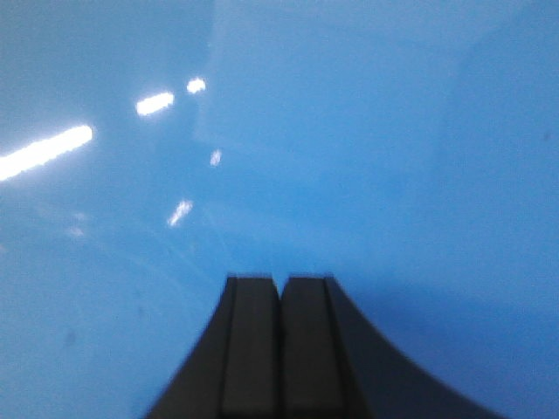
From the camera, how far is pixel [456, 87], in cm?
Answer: Around 20 centimeters.
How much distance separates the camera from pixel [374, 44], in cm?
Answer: Somewhere near 20 centimeters.
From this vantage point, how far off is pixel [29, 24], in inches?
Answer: Estimated at 8 inches.
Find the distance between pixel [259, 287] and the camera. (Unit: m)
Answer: 0.10 meters or so.
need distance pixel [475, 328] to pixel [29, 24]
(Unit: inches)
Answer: I get 9 inches.
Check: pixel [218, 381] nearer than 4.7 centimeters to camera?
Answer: no
